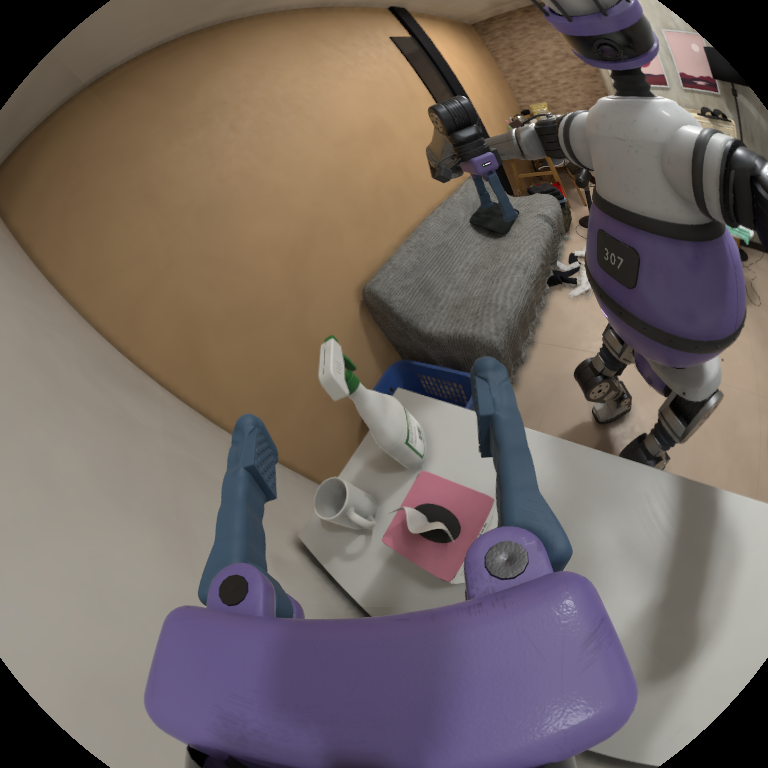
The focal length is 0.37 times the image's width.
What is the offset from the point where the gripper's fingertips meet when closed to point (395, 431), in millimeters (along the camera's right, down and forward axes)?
(26, 62, 307)

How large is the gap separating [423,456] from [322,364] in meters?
0.26

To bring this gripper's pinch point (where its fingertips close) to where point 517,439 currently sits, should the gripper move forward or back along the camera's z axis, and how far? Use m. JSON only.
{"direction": "back", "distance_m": 0.054}

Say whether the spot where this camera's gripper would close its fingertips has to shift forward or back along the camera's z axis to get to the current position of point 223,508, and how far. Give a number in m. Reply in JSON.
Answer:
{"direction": "back", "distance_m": 0.054}

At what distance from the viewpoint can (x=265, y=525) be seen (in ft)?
1.75

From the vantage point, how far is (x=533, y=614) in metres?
0.03

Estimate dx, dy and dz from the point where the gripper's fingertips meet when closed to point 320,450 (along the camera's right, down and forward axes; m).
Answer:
(-0.333, 0.344, 1.338)

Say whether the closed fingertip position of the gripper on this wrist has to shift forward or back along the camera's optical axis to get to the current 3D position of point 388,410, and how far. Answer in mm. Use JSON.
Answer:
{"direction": "forward", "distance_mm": 316}

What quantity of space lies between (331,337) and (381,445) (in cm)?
18.7

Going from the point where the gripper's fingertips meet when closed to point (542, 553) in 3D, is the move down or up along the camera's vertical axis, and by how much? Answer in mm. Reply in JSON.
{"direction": "down", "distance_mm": 22}

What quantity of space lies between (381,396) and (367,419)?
0.04 m

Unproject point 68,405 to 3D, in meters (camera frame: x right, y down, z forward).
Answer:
(-0.525, 0.036, 0.260)

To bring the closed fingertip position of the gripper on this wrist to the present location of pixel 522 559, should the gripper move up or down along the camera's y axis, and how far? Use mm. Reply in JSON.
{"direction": "down", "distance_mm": 22}

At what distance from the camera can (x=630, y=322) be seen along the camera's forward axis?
0.38 m

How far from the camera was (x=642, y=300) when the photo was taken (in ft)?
1.06

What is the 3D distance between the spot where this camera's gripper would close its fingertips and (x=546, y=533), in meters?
0.10

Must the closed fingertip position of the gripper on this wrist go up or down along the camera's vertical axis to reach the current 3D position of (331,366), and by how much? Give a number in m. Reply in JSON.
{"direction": "up", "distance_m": 0.036}

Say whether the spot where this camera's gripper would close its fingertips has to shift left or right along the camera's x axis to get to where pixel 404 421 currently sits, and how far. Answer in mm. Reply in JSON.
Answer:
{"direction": "right", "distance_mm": 43}

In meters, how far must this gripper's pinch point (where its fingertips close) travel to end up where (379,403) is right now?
0.30

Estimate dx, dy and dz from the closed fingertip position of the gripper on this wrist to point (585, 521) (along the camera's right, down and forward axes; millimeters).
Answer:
(295, 183, 165)
